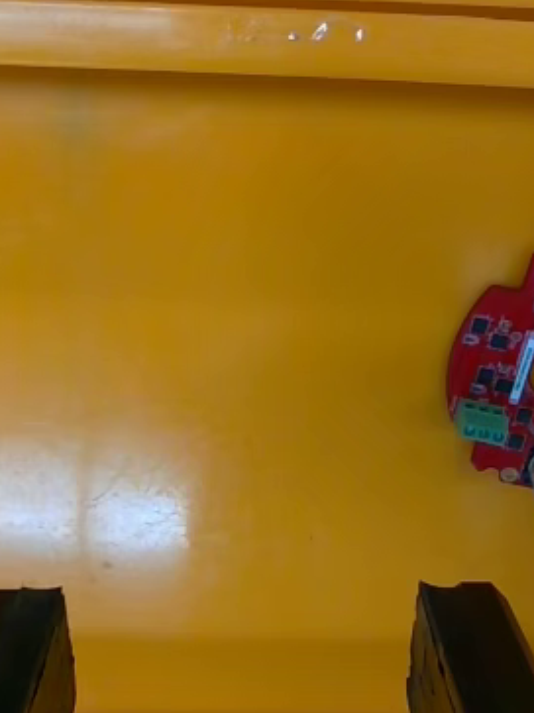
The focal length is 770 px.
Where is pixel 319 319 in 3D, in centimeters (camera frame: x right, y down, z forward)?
(1.8, -1.3, 27.1)

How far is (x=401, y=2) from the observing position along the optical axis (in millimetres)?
167

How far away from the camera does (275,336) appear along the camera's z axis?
0.273 meters

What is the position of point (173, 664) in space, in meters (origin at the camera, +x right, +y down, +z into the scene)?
(-0.039, 0.126, 0.338)

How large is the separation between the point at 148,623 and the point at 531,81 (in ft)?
0.834

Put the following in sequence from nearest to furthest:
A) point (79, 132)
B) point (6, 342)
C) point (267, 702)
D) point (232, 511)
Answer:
point (79, 132), point (6, 342), point (232, 511), point (267, 702)

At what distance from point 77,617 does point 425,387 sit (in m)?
0.168

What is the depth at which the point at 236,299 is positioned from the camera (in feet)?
0.872

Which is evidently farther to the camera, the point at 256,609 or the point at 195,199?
the point at 256,609

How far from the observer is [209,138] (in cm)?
24.0

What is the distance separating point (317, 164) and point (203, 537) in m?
0.151

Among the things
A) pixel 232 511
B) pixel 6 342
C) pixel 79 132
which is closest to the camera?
pixel 79 132

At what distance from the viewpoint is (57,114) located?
0.769 ft

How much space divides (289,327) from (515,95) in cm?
10.7

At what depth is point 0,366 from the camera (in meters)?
0.274

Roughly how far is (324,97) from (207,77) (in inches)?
1.48

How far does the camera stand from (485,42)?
0.172 metres

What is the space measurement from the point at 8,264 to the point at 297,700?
221mm

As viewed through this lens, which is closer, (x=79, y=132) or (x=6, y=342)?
(x=79, y=132)

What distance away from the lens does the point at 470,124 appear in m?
0.242

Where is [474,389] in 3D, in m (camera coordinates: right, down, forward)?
(0.073, 0.011, 0.280)

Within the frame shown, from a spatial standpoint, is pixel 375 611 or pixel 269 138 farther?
pixel 375 611

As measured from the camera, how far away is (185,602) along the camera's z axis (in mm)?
323
